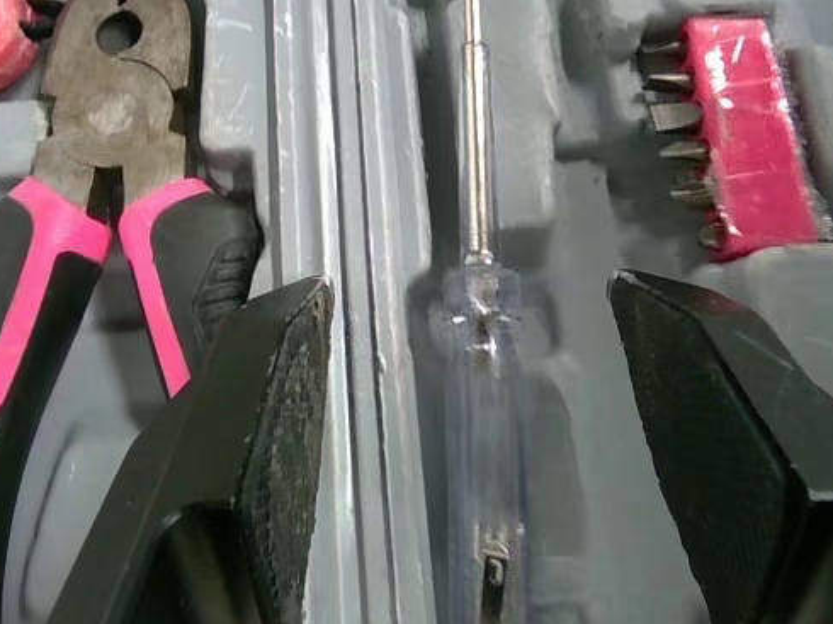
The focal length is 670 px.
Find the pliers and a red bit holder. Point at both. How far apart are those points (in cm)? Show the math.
Pliers: pixel (116, 77), depth ≈ 12.1 cm
Red bit holder: pixel (752, 186), depth ≈ 11.8 cm
Offset across the image ≈ 11.6 cm
Depth offset = 12.1 − 11.8 = 0.3 cm
Distance = √(offset across the image² + depth offset²) = √(11.6² + 0.3²) = 11.6 cm
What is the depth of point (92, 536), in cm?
6.0
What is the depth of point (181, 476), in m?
0.06
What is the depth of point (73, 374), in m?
0.12
